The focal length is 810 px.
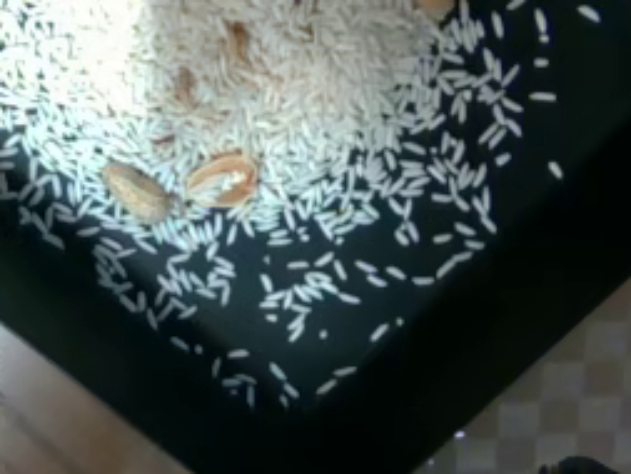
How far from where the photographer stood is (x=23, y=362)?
0.765ft

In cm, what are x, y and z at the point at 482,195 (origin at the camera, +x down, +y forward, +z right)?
(-1.2, 24.0, 4.6)

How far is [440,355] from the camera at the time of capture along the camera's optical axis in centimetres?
23.8

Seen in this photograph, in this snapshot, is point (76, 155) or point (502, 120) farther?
point (502, 120)

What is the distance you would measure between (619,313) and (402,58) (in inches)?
4.11

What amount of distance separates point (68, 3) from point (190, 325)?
9.7cm

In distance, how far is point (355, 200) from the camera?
0.233 meters

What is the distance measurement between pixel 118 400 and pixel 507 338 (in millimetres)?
105

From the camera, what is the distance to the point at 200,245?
22.9 centimetres

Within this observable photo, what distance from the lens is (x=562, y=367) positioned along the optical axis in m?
0.263

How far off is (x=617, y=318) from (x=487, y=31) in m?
0.097

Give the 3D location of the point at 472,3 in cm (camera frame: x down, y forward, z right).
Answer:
(-6.2, 22.2, 4.0)

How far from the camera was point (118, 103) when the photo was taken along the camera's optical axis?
8.26 inches

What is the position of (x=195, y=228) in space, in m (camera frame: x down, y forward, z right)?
(-0.003, 0.226, -0.034)

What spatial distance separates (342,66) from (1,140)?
0.093 meters

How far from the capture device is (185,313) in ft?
0.769

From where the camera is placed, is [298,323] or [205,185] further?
[298,323]

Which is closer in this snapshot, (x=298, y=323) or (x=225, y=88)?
(x=225, y=88)

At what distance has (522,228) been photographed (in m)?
0.245

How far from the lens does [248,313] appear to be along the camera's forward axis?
0.781 feet
